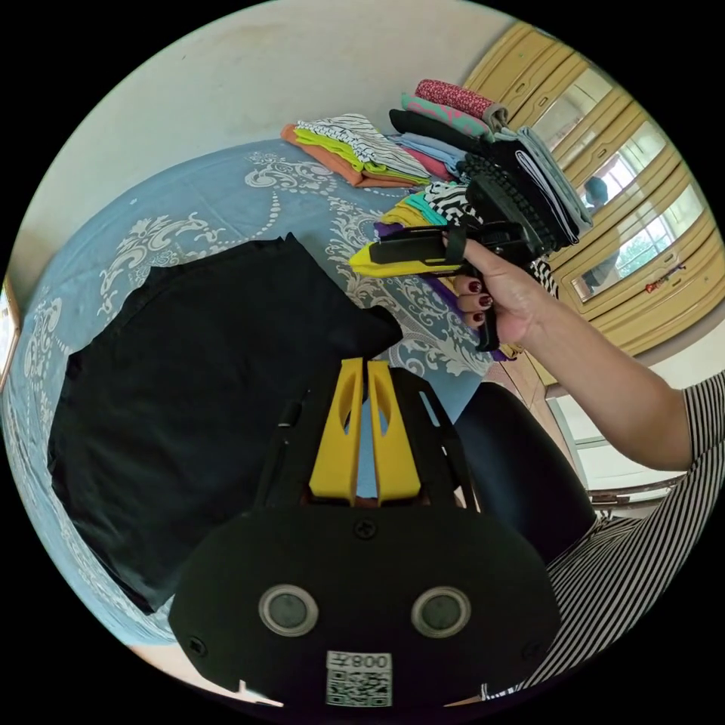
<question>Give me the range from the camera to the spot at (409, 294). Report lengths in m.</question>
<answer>0.376 m.</answer>
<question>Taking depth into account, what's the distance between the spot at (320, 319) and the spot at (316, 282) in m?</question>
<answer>0.063 m.</answer>
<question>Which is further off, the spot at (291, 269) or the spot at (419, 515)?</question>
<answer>The spot at (291, 269).</answer>
